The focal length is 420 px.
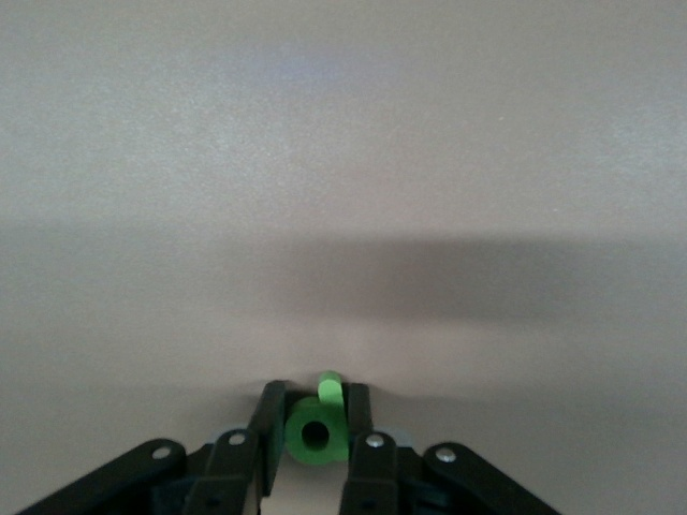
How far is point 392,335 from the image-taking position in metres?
0.16

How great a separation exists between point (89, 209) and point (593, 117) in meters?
0.18

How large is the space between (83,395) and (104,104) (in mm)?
114

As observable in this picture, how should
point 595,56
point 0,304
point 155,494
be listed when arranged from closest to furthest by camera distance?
point 155,494 → point 595,56 → point 0,304

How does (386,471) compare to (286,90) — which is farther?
(286,90)

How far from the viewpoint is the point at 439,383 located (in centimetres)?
15.7

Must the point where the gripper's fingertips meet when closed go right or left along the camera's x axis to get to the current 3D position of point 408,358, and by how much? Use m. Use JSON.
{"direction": "right", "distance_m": 0.034}

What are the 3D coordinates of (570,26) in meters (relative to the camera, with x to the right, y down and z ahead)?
(0.076, -0.079, 0.139)

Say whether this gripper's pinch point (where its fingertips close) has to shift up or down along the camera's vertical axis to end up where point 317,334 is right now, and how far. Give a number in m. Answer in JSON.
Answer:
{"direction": "up", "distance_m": 0.031}

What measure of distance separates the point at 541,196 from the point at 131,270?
15.4 cm

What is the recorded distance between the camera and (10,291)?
0.529 feet

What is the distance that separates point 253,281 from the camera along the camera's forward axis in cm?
15.6

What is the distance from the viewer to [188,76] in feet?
0.49

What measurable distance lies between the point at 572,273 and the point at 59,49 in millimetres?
203

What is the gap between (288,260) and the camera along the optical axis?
0.506 feet

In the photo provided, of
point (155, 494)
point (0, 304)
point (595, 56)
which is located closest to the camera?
point (155, 494)

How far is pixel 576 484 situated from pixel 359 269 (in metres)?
0.12

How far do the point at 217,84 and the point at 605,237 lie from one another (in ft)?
0.49

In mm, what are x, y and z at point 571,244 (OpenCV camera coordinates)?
(81, -5, 148)

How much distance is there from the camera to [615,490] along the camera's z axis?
15.9cm

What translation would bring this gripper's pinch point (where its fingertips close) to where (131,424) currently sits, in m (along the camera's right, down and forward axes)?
(-0.076, 0.007, 0.002)

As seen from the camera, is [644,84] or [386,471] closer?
[386,471]

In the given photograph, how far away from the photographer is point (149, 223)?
0.510 feet

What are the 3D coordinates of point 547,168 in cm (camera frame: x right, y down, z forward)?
(7.1, -3.2, 14.5)

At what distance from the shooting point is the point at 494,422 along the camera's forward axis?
158mm

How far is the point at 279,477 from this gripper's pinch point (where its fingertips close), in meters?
0.03

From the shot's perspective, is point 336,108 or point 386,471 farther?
point 336,108
